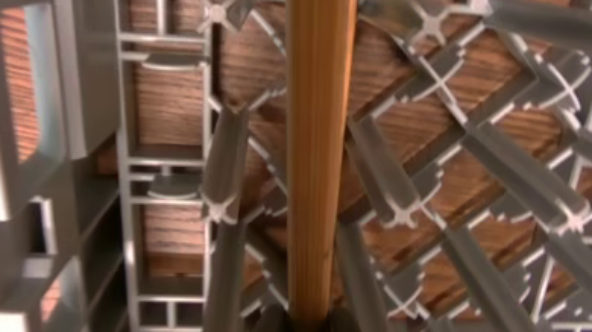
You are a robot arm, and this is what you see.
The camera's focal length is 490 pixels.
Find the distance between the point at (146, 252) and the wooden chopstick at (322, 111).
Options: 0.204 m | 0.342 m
0.204 m
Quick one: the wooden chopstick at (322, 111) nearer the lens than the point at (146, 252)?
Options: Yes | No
Yes
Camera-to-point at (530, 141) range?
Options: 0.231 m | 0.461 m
0.231 m
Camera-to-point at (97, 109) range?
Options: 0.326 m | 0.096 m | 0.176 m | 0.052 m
0.176 m
